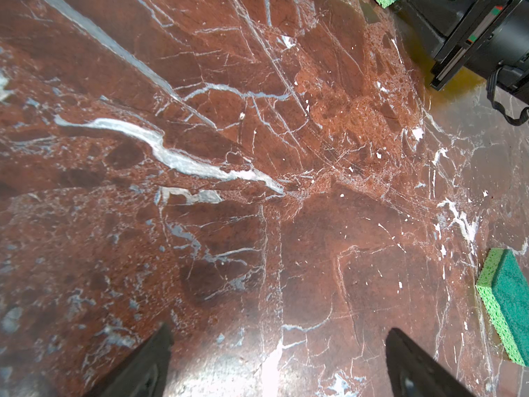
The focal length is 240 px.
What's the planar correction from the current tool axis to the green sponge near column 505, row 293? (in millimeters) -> Right by 268mm, down by 117mm.
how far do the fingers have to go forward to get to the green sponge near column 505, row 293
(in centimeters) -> 13.9cm.
